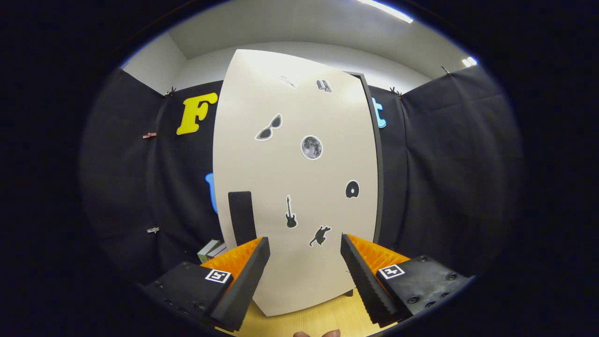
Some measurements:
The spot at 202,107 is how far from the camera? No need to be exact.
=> approximately 70 centimeters
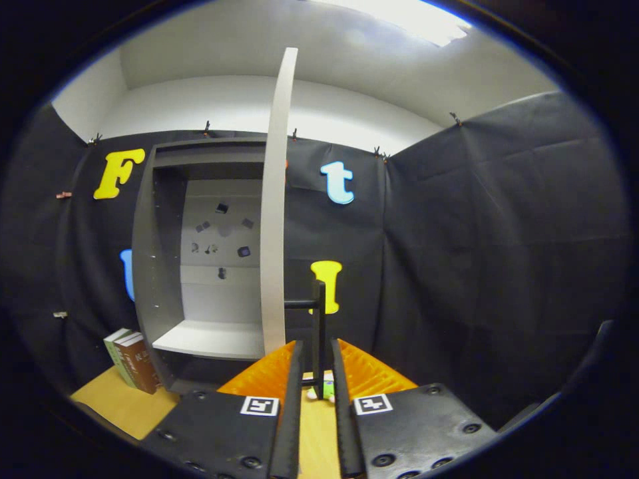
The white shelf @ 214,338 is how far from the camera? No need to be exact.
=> approximately 52 centimeters
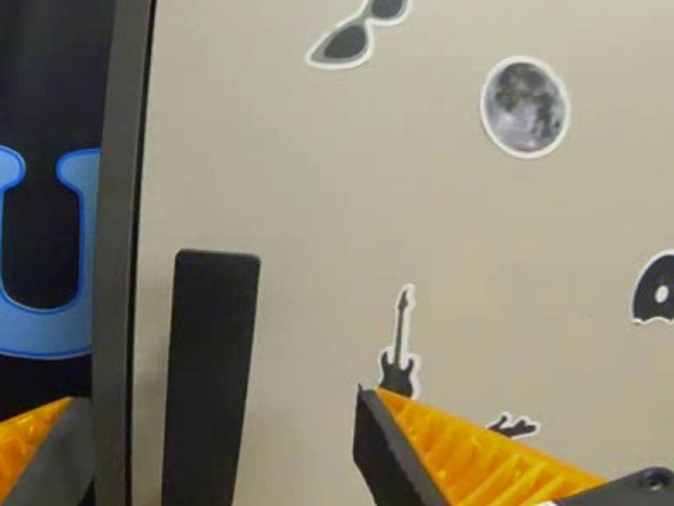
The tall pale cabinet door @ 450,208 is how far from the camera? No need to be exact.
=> approximately 24 centimeters
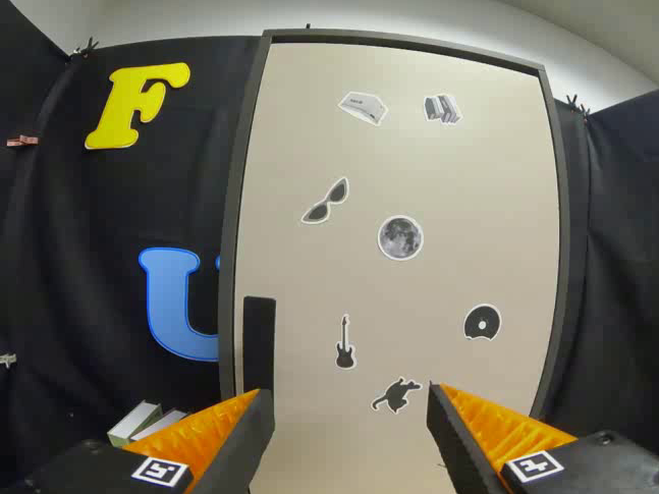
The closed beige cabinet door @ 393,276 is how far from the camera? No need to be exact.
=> approximately 33 centimeters
